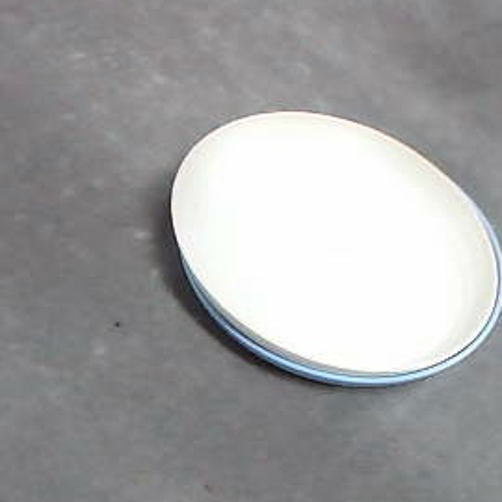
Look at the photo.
Q: Any idea how far the white plate at column 337, row 244 is from the blue plate at column 344, row 382? Reply in plain English.
A: Looks like 103 mm.
Q: The blue plate at column 344, row 382 — depth? Reply in plain English.
A: About 458 mm.
Q: Width across the white plate at column 337, row 244, please. Reply in plain English.
A: I'd estimate 206 mm.
Q: How far away from the viewer does the white plate at column 337, row 244 sit? Reply in plain English.
A: Roughly 524 mm from the viewpoint.
